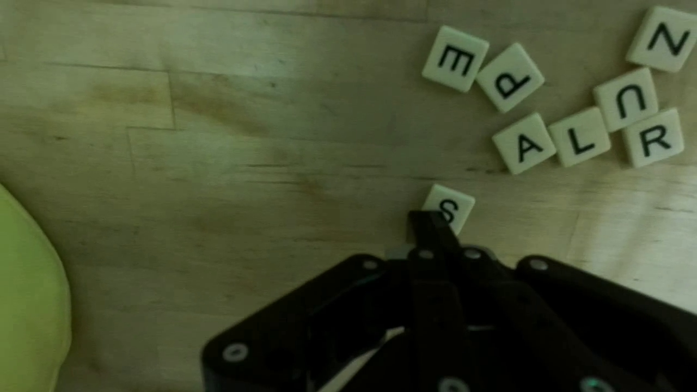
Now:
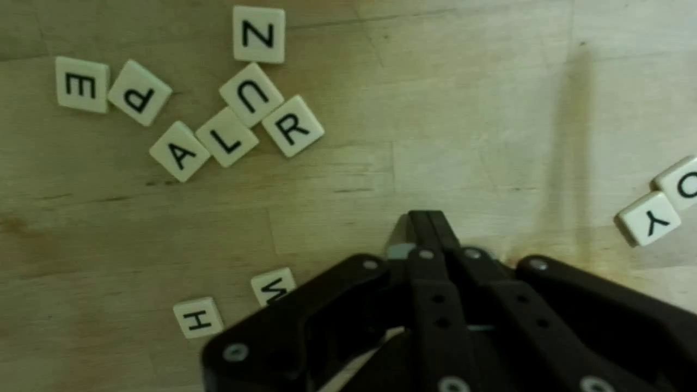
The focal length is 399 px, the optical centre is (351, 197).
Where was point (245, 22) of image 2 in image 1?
[662, 24]
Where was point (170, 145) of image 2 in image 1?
[520, 135]
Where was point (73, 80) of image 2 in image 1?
[450, 54]
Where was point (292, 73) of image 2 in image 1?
[671, 84]
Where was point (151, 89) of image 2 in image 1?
[528, 76]
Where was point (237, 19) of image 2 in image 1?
[654, 20]
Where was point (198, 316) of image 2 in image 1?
hidden
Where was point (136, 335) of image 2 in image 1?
hidden
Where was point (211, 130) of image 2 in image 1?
[570, 128]
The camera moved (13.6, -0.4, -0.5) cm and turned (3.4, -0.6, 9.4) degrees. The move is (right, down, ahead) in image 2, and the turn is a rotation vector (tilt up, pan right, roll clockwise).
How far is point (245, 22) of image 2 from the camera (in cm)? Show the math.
Same point in image 1: (662, 24)
Lens distortion: small
With the camera's turn undone = (662, 24) rotated by (-3.4, 0.6, -9.4) degrees = (630, 3)
Disparity in x = 630 - 245 = 385 px
Pixels from centre = 630 - 351 = 279 px
Depth = (focal length * move right - pixels from centre * move ahead) / disparity = (399 * 13.6 - 279 * (-0.5)) / 385 = (5426.4 - (-139.5)) / 385 = 5565.9 / 385 = 14.5 cm
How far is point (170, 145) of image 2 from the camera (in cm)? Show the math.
Same point in image 1: (520, 135)
Lens distortion: small
With the camera's turn undone = (520, 135) rotated by (-3.4, 0.6, -9.4) degrees = (513, 132)
Disparity in x = 513 - 170 = 343 px
Pixels from centre = 513 - 351 = 162 px
Depth = (focal length * move right - pixels from centre * move ahead) / disparity = (399 * 13.6 - 162 * (-0.5)) / 343 = (5426.4 - (-81)) / 343 = 5507.4 / 343 = 16.1 cm
